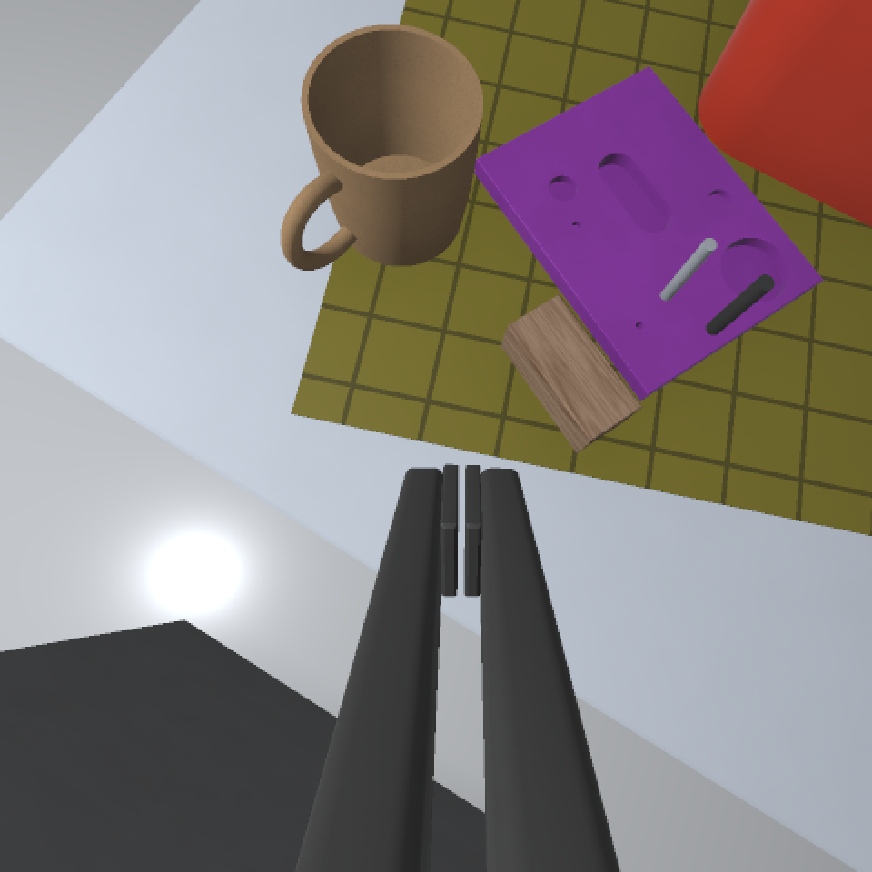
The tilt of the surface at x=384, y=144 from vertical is 6°.
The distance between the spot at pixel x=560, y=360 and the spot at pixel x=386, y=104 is 16.7 centimeters.
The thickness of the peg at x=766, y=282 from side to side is 0.8 centimeters.
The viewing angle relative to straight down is 13°.
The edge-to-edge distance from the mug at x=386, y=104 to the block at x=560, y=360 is 6.2 centimeters.
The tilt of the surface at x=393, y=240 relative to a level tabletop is 86°.
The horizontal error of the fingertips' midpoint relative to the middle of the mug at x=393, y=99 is 20.0 centimeters.
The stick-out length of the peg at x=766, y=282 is 5.5 centimeters.
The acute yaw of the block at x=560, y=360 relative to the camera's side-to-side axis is 57°.
